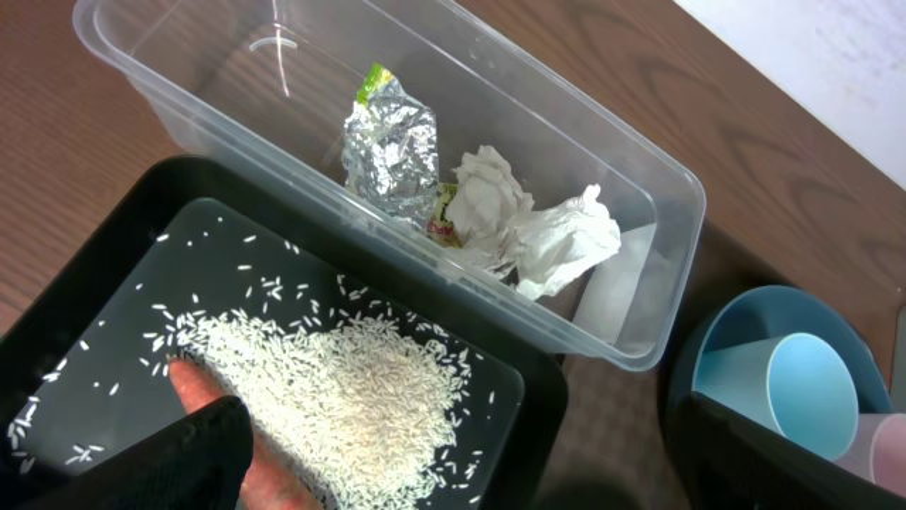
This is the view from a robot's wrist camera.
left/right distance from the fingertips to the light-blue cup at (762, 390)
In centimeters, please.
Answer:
right: 18.5 cm
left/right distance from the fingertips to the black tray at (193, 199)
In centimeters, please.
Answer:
left: 15.5 cm
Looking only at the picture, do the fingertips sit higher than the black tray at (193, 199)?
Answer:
no
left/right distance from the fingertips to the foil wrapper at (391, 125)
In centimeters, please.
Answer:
left: 4.0 cm
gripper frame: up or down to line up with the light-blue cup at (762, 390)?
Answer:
down
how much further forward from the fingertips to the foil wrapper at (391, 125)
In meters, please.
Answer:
about 0.221 m
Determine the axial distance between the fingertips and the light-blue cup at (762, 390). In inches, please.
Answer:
about 5.6 in
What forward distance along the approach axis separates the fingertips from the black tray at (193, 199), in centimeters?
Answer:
about 18.7 cm
